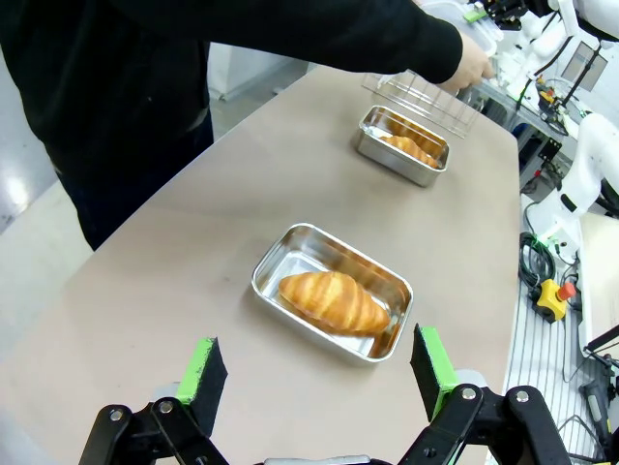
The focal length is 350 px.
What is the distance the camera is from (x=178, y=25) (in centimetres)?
27.2

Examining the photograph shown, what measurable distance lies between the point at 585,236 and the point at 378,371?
96.0cm

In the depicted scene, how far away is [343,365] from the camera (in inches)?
16.38

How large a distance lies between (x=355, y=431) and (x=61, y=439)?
0.34m

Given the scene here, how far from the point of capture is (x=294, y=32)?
29.4 cm

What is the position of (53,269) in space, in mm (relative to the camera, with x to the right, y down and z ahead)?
(-1111, 139, 1237)

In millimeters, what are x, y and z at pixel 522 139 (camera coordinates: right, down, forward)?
(1480, -684, 2062)

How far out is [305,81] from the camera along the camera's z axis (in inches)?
31.39

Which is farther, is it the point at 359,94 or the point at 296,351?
the point at 359,94

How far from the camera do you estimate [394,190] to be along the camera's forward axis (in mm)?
633

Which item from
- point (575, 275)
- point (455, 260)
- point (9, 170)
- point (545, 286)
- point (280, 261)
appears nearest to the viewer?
point (280, 261)

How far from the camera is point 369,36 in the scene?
31.0 cm

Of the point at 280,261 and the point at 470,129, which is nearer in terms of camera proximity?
the point at 280,261

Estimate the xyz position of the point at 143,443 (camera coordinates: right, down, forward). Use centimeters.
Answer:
(-5.5, 6.8, 9.3)

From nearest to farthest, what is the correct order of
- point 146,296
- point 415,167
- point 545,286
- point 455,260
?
point 146,296
point 455,260
point 415,167
point 545,286

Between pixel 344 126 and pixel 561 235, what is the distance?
0.69 meters

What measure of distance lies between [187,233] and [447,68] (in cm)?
41.4

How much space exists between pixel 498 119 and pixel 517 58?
49.8cm

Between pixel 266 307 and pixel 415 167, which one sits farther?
pixel 415 167

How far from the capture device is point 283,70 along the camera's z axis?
2.65m

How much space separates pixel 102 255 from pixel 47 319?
0.383 feet

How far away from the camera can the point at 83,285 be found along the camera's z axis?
0.39 meters

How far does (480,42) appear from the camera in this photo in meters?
0.48
